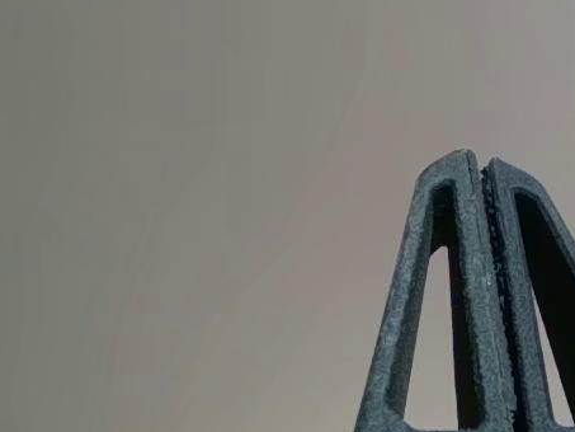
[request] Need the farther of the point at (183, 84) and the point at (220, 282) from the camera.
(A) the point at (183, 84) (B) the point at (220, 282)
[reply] B
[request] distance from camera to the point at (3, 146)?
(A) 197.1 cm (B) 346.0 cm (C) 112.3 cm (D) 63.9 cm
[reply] D
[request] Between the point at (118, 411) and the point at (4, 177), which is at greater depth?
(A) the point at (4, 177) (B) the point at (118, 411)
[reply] B
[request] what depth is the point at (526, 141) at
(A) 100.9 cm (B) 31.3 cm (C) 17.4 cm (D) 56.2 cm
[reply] D
